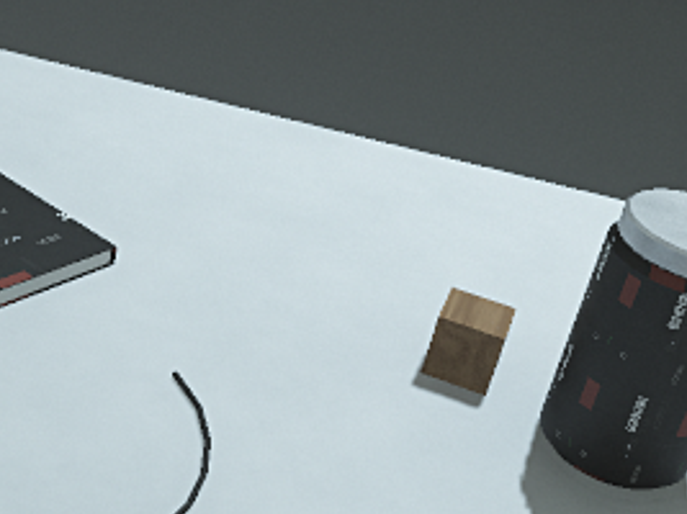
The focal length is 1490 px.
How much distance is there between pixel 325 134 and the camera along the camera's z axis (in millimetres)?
1145

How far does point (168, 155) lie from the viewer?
1.052 m

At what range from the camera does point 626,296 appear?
780mm

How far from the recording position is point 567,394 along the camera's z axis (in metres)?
0.823

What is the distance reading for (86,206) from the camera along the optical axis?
3.146 ft

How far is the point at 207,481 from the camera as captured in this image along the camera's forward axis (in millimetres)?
743

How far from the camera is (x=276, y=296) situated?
36.10 inches

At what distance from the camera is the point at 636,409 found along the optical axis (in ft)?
2.615

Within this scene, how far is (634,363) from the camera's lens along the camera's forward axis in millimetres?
788
